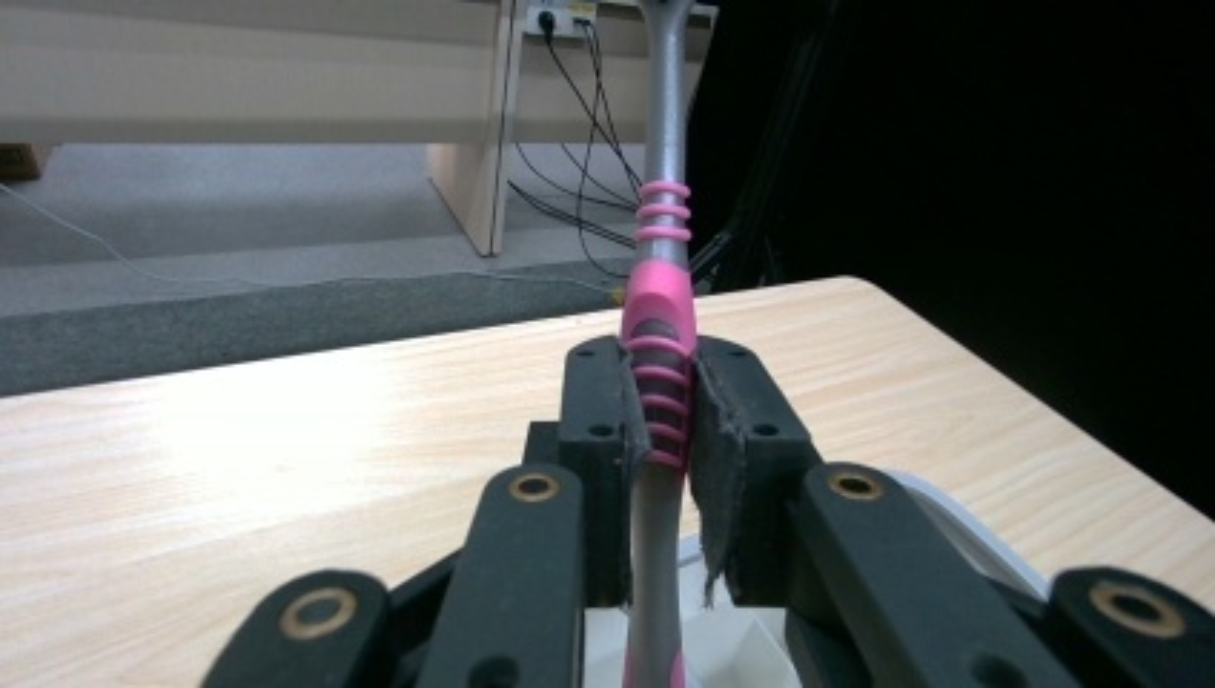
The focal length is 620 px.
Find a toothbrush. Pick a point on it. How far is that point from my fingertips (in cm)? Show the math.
Where the fingertips would meet: pixel (660, 385), depth ≈ 11.4 cm
Toothbrush: pixel (660, 313), depth ≈ 10.5 cm
Forward = object depth - fingertip depth = 10.5 - 11.4 = -0.9 cm
Right of the fingertips ≈ -0.1 cm
Down from the fingertips ≈ -1.3 cm
Straight-line distance = √(forward² + right² + down²) = √((-0.9)² + (-0.1)² + (-1.3)²) = 1.6 cm
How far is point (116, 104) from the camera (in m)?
1.158
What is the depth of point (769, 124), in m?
1.264
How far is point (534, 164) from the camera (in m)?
2.104
